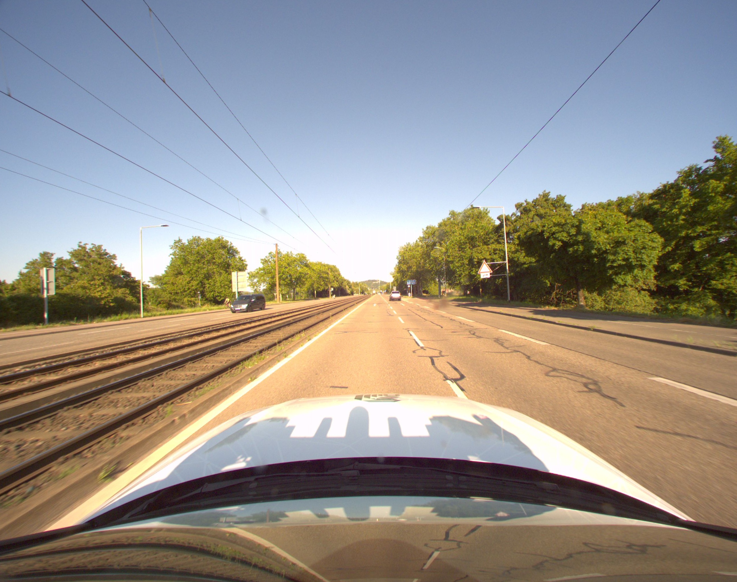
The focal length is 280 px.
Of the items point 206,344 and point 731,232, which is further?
point 731,232

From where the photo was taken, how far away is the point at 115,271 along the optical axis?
3137 cm

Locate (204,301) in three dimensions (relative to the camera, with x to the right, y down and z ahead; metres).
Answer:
(-36.40, 2.53, 59.31)

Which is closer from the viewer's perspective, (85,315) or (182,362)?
(182,362)

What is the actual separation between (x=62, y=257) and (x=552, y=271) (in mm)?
47444

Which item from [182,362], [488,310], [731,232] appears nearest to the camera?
[182,362]

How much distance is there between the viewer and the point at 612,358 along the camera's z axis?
19.6 ft

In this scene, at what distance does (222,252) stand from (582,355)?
2651 inches

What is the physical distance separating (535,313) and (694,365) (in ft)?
34.0

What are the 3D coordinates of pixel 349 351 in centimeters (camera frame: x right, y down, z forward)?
(-62, 157, 712)

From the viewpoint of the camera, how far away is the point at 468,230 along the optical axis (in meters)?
39.4

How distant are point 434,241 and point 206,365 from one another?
57.8 meters

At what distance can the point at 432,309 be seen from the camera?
22.8 meters

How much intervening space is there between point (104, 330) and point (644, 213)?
4384 cm

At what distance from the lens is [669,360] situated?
226 inches

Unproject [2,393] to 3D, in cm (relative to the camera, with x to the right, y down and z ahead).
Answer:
(-619, 171, 460)

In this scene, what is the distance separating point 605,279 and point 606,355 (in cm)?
1238

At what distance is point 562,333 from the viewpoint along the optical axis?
934 cm

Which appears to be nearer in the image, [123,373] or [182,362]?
[123,373]

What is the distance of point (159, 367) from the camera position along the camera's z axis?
6.68 meters

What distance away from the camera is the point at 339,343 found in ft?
26.9

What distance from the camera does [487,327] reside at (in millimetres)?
11103

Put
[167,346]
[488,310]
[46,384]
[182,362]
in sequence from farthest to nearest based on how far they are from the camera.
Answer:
1. [488,310]
2. [167,346]
3. [182,362]
4. [46,384]
